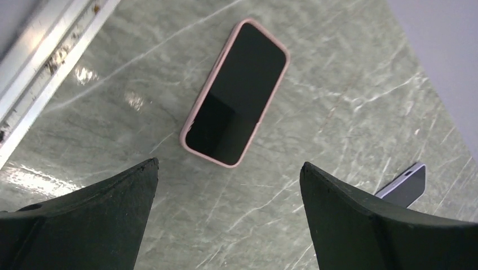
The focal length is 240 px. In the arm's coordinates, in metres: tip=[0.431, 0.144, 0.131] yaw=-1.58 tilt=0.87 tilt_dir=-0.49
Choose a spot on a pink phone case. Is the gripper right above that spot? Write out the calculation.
Pink phone case: pixel (249, 21)
Going straight down, the gripper lands at: (180, 140)
Gap right in the image ≈ 0.073 m
Gap up in the image ≈ 0.122 m
Image right, in the arm's axes = (cos(yaw), sin(yaw)) = (cos(-1.58), sin(-1.58)) = (-0.009, -1.000)
Image up, in the arm's axes = (-sin(yaw), cos(yaw)) = (1.000, -0.009)
Move = gap right × image right + gap up × image up = 0.073 × (-0.009, -1.000) + 0.122 × (1.000, -0.009) = (0.121, -0.074) m
Goal = tip + move = (0.431, 0.144) + (0.121, -0.074) = (0.552, 0.070) m
Length of the move = √(0.121² + (-0.074)²) = 0.142 m
Lined up (within 0.02 m)? 0.142 ≥ 0.02, so no
